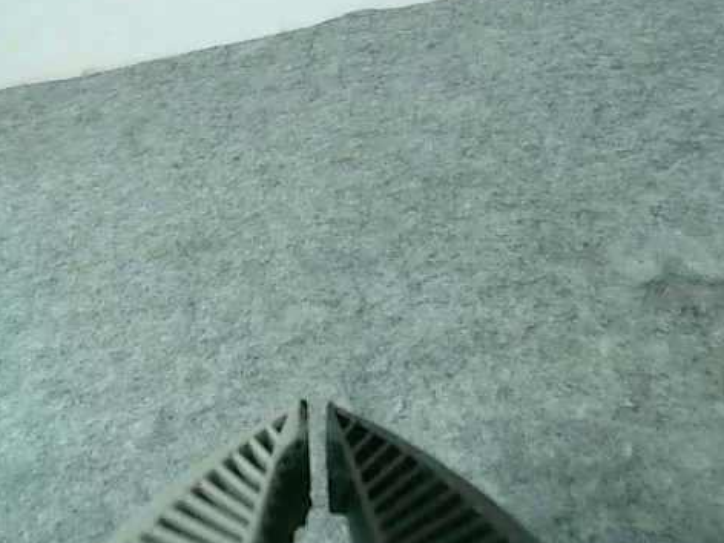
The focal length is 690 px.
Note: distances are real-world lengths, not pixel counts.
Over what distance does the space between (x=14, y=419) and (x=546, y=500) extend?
22.0 centimetres

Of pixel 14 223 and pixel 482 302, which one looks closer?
pixel 482 302

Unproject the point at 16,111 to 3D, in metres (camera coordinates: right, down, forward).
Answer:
(-0.235, -0.108, 0.484)

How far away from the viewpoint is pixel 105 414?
0.927 feet

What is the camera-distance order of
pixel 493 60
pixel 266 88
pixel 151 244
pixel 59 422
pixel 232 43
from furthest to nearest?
pixel 232 43, pixel 266 88, pixel 493 60, pixel 151 244, pixel 59 422

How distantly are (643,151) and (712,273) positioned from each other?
75 millimetres

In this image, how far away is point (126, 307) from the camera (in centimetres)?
32.2

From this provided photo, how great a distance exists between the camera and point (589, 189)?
0.295 m

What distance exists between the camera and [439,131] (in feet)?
1.144

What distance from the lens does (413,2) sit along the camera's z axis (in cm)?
44.1

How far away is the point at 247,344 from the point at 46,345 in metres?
0.102

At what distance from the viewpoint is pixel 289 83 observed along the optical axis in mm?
417

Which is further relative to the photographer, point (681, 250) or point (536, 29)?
point (536, 29)

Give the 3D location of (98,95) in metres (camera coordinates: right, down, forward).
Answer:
(-0.173, -0.116, 0.469)

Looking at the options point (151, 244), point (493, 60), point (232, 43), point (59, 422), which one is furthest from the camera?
point (232, 43)

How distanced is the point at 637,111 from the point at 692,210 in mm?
69

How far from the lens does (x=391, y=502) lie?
0.332ft

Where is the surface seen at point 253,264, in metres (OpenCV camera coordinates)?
(-0.050, -0.003, 0.319)

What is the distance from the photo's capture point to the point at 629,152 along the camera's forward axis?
0.304 meters

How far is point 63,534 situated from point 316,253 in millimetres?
149

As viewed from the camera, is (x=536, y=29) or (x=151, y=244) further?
(x=536, y=29)

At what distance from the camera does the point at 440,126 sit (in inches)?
13.82

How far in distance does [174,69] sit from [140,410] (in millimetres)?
266
